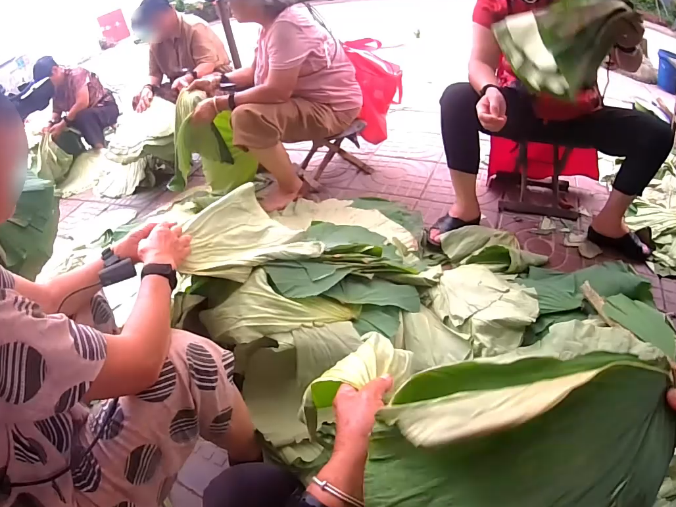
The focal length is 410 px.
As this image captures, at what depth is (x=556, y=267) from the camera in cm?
109.5

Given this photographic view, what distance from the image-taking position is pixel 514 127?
1.241m

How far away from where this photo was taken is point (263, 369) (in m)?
0.732

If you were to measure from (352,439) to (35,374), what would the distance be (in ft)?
1.079

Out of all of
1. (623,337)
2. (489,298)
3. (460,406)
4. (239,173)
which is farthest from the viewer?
(239,173)

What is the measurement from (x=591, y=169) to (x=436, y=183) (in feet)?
2.041

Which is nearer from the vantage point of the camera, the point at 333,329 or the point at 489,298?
the point at 333,329

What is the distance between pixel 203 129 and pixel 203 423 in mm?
1099

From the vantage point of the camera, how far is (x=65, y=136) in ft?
6.822

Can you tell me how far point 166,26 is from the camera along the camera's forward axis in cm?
164.2

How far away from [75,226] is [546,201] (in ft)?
6.859

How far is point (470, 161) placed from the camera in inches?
44.89

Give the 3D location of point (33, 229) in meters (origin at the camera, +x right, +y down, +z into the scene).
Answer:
(-0.980, -0.102, 1.038)

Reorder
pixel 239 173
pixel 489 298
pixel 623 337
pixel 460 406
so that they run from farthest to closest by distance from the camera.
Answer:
pixel 239 173 → pixel 489 298 → pixel 623 337 → pixel 460 406

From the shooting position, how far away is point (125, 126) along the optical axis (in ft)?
5.484

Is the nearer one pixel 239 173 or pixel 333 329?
pixel 333 329

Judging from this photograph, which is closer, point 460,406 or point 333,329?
point 460,406

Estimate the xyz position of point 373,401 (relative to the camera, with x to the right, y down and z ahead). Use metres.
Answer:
(0.035, 0.136, 0.356)

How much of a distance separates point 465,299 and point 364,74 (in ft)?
3.249

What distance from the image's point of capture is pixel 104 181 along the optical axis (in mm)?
1975

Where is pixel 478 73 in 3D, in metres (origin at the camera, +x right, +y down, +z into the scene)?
(0.394, -0.494, 0.983)

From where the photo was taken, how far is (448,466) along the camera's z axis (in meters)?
0.250

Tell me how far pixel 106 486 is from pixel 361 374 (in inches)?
15.45
